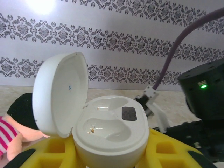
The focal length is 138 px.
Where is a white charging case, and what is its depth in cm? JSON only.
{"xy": [112, 129], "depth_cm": 7.2}
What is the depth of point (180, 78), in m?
0.185
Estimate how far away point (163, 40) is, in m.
0.567
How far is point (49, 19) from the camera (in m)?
0.434
